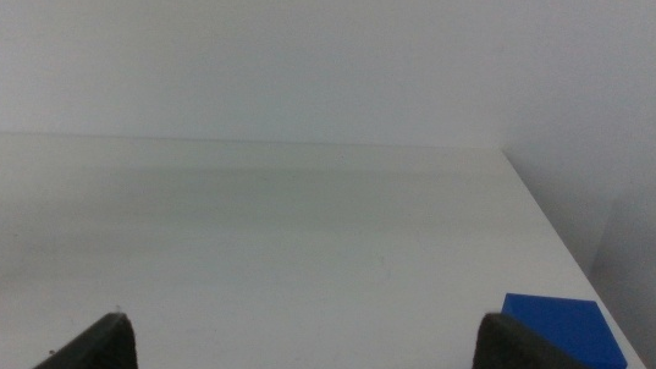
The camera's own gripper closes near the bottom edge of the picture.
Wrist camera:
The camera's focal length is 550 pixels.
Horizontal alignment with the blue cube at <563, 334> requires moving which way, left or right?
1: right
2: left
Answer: 1
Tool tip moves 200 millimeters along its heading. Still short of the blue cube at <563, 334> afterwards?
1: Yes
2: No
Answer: 2
